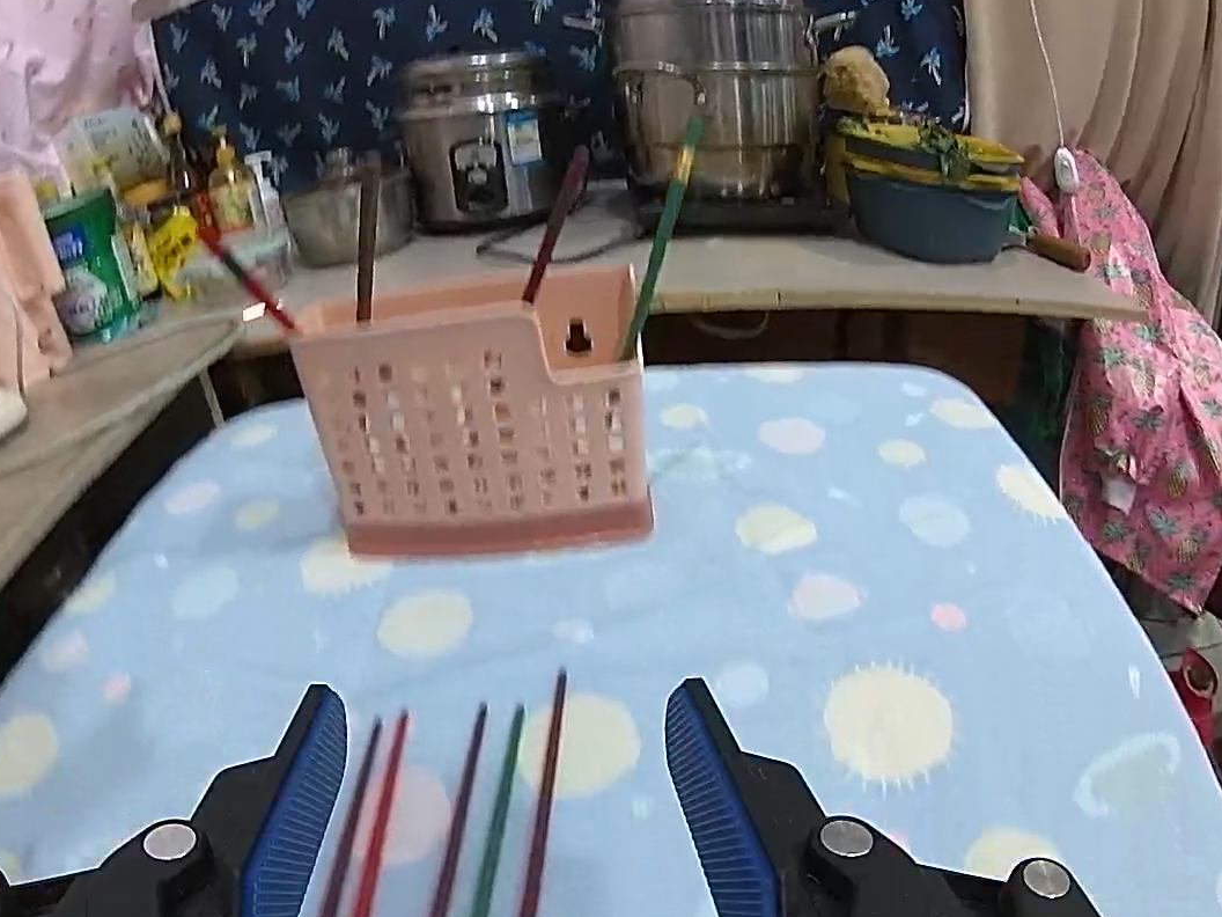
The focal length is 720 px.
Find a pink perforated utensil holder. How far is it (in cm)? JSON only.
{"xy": [488, 430], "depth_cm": 37.2}
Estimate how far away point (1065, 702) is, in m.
0.25
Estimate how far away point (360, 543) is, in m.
0.43
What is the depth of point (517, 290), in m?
0.39
